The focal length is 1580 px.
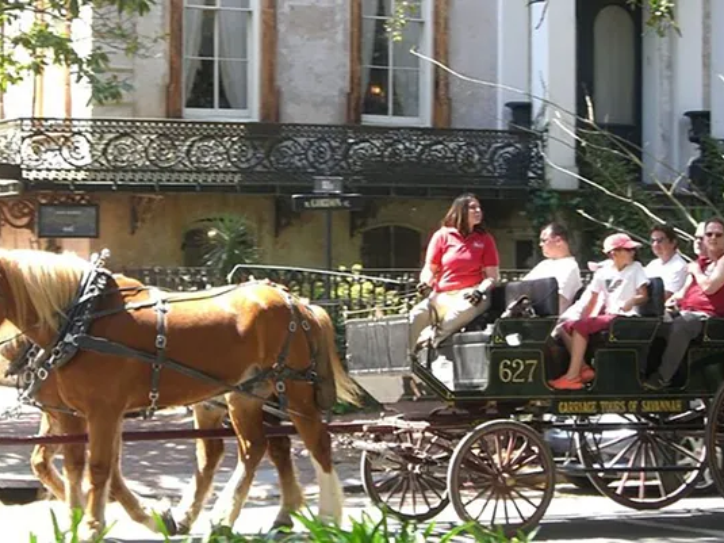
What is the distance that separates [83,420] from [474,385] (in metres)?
2.66

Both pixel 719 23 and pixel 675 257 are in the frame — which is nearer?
pixel 675 257

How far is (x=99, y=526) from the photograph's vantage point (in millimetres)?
9766

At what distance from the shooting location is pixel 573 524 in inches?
461

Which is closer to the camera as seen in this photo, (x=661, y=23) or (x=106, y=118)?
(x=661, y=23)

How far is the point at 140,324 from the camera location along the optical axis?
411 inches

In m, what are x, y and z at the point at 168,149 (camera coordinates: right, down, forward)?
(-2.66, -1.67, 21.70)

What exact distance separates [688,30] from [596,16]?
5.03 ft

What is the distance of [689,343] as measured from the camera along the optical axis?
11382 millimetres

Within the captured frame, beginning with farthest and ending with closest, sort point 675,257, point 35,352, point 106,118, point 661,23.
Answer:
1. point 106,118
2. point 661,23
3. point 675,257
4. point 35,352

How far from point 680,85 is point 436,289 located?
14.1 meters

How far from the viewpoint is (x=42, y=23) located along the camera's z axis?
61.3ft

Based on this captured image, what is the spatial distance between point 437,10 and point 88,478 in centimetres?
1505

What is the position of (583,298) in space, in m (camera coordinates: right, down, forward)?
(1.56, 0.19, 11.08)

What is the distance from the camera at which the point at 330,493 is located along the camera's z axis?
424 inches

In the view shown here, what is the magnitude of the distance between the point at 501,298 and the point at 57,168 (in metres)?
11.5

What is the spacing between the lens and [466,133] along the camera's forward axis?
23140 mm

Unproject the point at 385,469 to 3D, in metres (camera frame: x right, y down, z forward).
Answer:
(0.17, 1.46, 11.65)

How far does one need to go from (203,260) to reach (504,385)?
37.2ft

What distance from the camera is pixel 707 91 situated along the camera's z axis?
24498 millimetres

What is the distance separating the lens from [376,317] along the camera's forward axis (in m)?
11.6

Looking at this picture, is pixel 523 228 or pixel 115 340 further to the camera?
pixel 523 228

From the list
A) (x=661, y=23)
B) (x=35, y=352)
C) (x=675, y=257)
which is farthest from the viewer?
(x=661, y=23)
